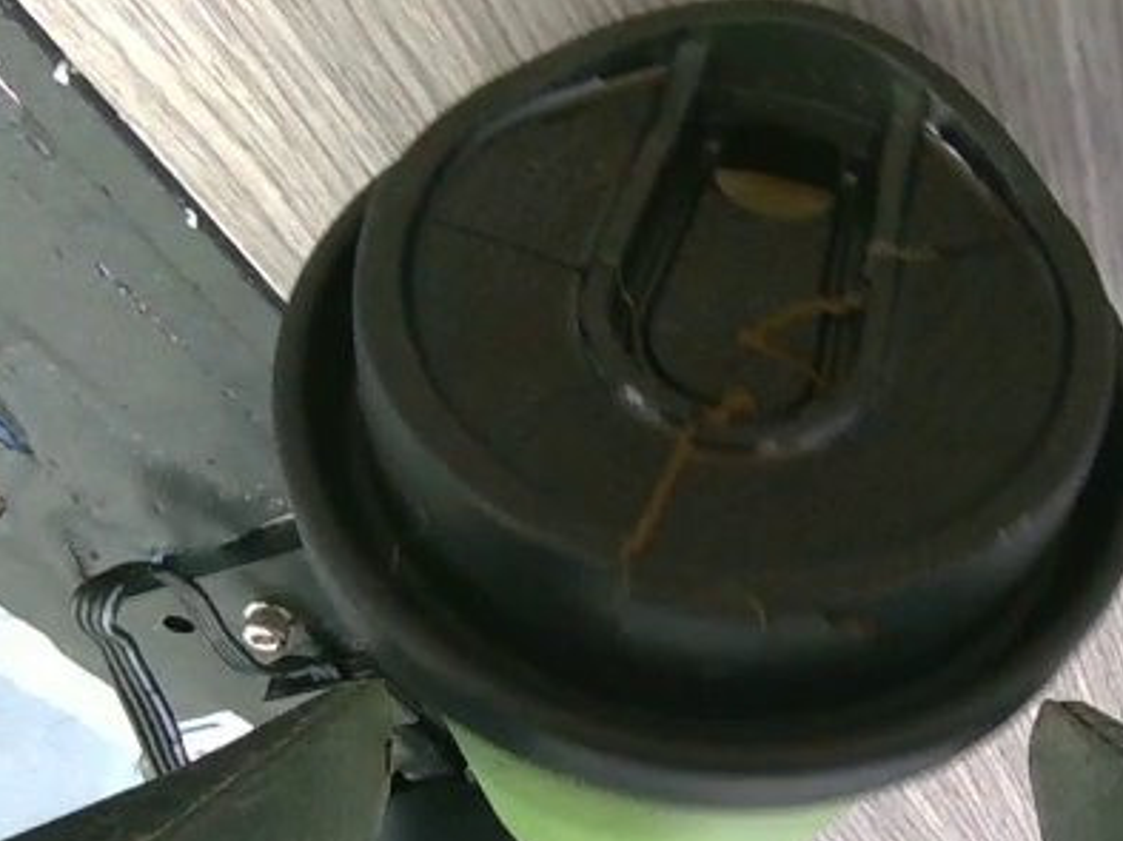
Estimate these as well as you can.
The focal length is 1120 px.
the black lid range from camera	10.6 centimetres.
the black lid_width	7.2 centimetres.
